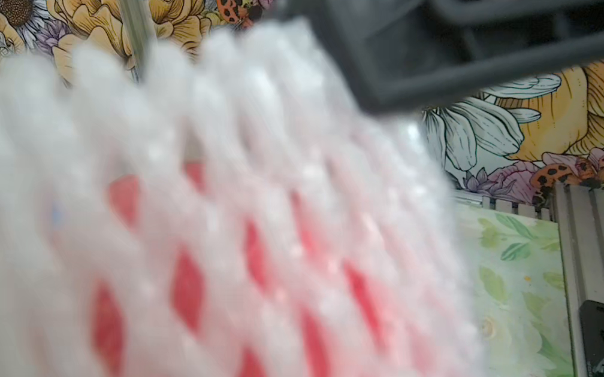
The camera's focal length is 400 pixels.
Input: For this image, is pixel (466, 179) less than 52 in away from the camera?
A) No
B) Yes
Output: B)
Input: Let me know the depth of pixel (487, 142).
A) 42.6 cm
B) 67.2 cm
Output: B)
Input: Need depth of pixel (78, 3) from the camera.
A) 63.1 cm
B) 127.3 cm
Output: A)
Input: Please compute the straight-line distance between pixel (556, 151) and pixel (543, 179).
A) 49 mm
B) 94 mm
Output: A)
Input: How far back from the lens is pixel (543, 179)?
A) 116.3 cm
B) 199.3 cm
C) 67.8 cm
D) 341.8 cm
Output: C)
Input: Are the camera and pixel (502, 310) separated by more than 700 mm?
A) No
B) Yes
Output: A)
